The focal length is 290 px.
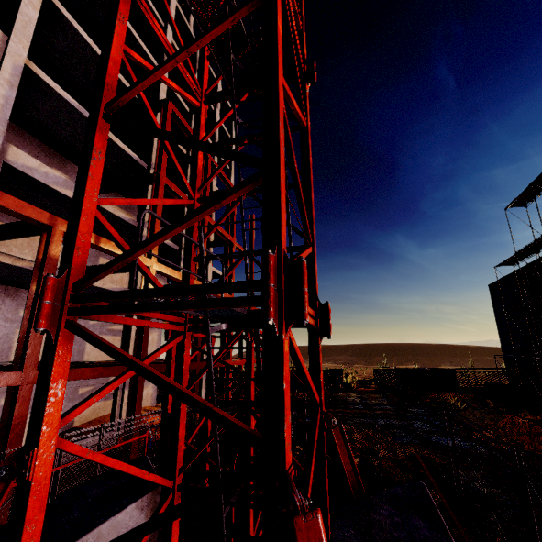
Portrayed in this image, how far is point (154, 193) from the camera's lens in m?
12.8

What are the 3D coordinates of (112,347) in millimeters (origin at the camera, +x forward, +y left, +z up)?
(2821, 1521, -730)

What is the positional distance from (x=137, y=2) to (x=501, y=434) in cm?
2258

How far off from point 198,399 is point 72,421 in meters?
18.9

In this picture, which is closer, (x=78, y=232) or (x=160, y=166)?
(x=78, y=232)

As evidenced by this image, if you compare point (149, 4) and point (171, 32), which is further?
point (171, 32)

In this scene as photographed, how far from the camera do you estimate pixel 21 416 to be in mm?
6821

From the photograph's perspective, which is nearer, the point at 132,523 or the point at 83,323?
the point at 132,523

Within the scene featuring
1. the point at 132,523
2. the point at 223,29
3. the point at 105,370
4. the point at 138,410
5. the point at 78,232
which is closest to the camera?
the point at 78,232

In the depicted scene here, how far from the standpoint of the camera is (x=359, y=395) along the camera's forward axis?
30.9 meters

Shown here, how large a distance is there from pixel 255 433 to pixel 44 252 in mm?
8454

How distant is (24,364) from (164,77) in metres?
7.11

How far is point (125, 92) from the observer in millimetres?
3754

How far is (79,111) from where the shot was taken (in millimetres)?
14092

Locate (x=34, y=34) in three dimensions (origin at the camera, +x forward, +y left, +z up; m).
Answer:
(14.55, 11.62, 11.61)

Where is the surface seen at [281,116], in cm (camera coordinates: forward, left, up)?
(299, -10, 157)

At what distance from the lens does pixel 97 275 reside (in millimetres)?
3088

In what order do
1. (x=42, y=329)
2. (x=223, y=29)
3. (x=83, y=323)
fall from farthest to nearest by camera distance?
(x=83, y=323)
(x=223, y=29)
(x=42, y=329)

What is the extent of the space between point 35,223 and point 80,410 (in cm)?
688

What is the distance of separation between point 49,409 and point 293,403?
9.84 ft

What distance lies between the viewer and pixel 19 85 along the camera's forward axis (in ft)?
41.8

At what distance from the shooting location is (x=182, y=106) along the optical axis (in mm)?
23729

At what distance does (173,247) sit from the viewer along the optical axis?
67.5ft
